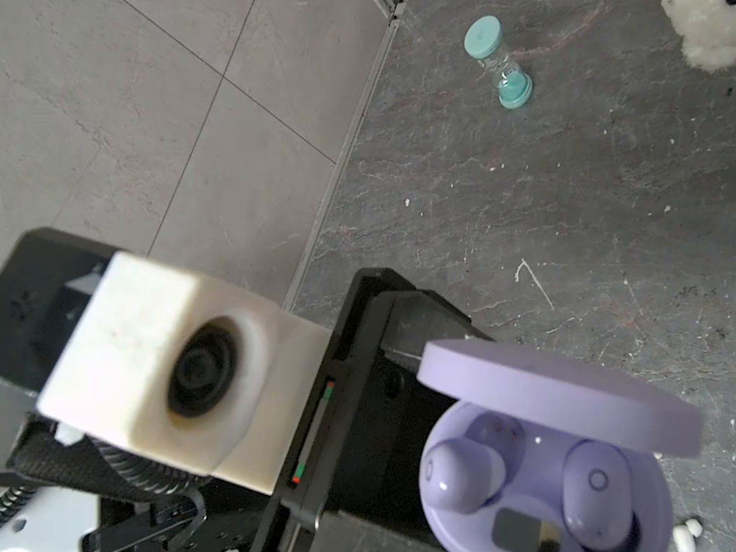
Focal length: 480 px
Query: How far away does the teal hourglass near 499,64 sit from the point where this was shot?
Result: 55.3 cm.
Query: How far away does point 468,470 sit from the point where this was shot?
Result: 10.2 cm.
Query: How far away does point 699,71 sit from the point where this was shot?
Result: 45.0 cm.
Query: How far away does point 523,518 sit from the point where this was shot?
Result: 10.2 cm.
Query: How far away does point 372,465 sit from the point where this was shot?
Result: 14.5 cm.
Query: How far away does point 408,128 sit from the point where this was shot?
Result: 71.6 cm.
